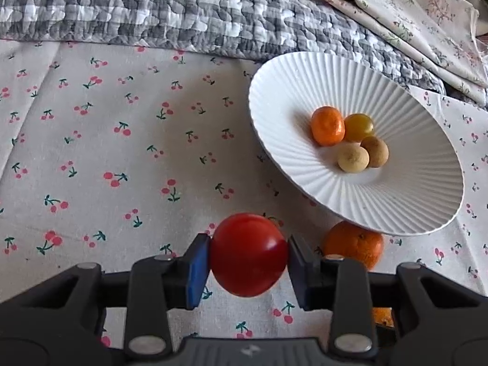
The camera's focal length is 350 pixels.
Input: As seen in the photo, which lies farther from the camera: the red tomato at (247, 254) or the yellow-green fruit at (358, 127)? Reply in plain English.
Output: The yellow-green fruit, it's more distant.
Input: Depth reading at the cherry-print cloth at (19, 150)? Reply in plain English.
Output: The camera is 8.9 inches from the cherry-print cloth at (19, 150).
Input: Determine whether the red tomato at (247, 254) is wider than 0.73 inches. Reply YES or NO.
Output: YES.
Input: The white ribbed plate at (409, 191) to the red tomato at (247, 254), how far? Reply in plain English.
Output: About 8.1 inches, straight-line.
